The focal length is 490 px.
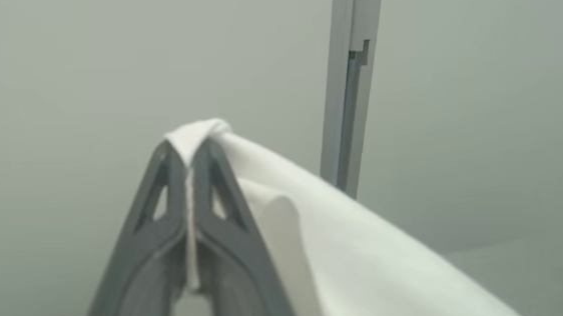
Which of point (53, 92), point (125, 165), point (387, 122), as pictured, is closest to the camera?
point (53, 92)

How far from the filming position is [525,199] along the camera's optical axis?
87.7 cm

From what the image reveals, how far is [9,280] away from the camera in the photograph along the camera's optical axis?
60.3cm

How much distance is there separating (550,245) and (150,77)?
444 millimetres

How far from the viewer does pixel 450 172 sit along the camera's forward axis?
798 millimetres

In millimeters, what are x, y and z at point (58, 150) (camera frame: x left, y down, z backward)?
(267, -8, -561)

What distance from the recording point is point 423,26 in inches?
26.59

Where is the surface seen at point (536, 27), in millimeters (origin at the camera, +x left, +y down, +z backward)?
(-355, -186, -736)

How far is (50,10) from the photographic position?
0.49 meters

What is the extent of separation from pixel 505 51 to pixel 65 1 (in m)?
0.60

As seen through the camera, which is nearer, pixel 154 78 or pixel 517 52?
pixel 154 78

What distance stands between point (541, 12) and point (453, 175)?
0.26 metres

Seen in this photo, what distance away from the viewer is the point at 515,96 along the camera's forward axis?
0.78 metres

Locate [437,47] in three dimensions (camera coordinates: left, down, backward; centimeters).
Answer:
(-20.8, -15.1, -69.6)

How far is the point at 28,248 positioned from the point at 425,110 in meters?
0.57

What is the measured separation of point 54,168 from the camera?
22.32 inches

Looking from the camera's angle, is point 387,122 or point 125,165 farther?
point 387,122

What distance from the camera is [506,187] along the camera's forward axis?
0.85 m

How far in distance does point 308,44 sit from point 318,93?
0.07m

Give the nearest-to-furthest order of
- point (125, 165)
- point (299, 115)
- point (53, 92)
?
point (53, 92) → point (125, 165) → point (299, 115)

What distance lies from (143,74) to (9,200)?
8.96 inches

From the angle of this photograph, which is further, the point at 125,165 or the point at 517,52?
the point at 517,52

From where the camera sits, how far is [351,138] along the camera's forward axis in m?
0.72
